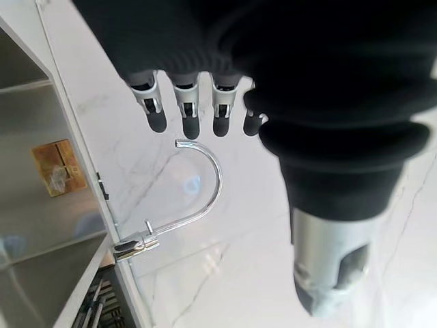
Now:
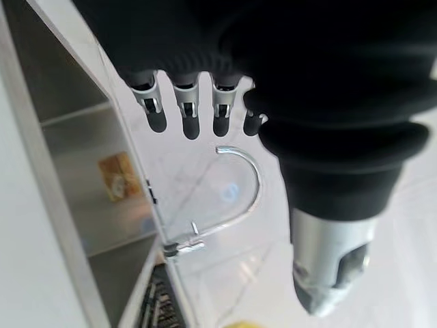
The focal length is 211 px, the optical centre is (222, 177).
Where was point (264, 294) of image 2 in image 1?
[223, 289]
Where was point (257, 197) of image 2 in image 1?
[218, 192]
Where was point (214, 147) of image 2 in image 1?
[173, 140]
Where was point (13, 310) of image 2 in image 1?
out of view
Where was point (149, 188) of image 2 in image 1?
[100, 181]
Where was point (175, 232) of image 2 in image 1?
[130, 230]
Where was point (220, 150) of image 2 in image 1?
[179, 144]
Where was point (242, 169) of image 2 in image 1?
[205, 164]
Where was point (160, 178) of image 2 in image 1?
[113, 171]
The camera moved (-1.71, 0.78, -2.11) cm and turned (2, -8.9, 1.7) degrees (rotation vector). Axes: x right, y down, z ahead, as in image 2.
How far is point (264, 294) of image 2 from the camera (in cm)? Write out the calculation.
Same point in image 1: (223, 289)
Lens distortion: small
With the camera's turn undone = (223, 289) rotated by (-2, 8.9, -1.7) degrees = (260, 300)
Shift in y = 300 − 294 = 6 px, too small to triangulate
Depth ≈ 69.0 cm
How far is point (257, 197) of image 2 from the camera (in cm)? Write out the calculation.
Same point in image 1: (218, 192)
Lens distortion: small
With the camera's turn undone = (218, 192) rotated by (-2, 8.9, -1.7) degrees = (252, 199)
Shift in x = 252 − 257 = -5 px, too small to triangulate
Depth ≈ 60.6 cm
